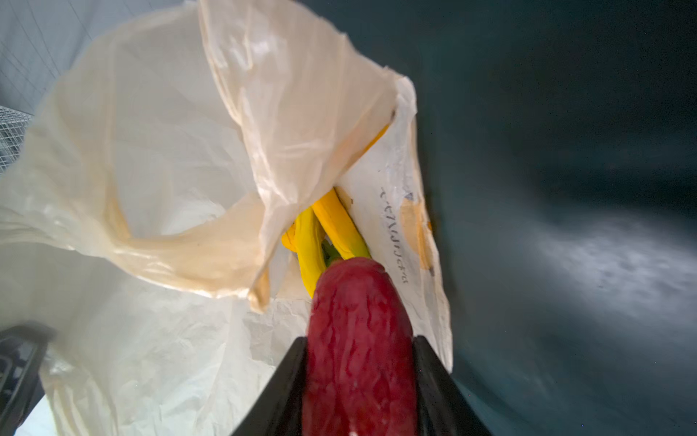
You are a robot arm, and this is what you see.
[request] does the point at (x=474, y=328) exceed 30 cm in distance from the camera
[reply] No
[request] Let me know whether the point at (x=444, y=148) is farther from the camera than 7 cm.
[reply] Yes
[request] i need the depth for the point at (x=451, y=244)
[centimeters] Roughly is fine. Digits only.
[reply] 17
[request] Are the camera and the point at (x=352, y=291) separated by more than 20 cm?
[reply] No
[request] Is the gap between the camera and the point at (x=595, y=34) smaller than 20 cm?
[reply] Yes
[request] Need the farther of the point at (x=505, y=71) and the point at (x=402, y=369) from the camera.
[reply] point at (x=505, y=71)
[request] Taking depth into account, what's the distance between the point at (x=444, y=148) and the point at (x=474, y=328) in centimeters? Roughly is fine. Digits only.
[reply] 12
